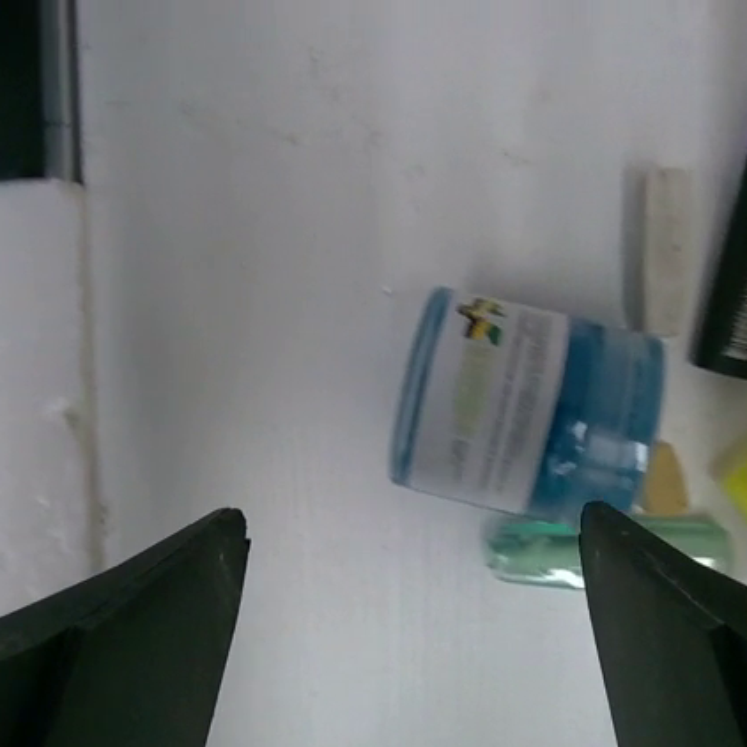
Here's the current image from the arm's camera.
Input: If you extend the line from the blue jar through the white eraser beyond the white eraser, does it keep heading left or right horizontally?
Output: right
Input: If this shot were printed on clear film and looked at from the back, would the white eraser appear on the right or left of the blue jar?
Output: left
